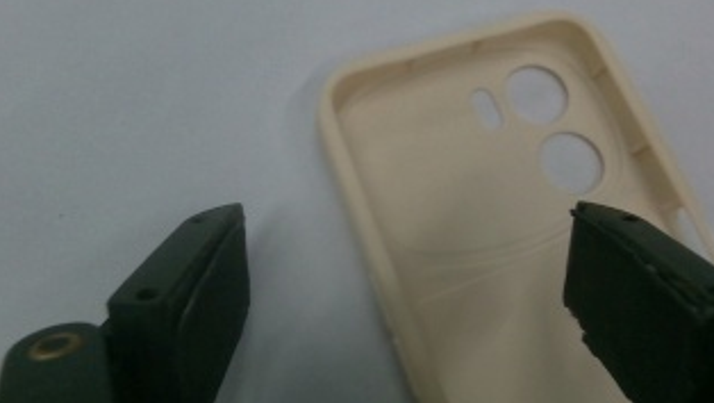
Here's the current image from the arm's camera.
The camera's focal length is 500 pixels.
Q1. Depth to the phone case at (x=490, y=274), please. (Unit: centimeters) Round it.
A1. Depth: 12 cm.

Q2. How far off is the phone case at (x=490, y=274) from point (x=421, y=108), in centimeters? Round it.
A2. Approximately 5 cm.

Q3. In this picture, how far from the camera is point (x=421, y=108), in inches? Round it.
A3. Looks like 5 in.

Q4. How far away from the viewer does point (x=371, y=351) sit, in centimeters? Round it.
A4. It's about 11 cm away.

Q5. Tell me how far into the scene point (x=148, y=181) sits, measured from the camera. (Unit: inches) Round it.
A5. I'd say 5 in.

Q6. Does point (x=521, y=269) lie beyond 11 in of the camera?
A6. nope

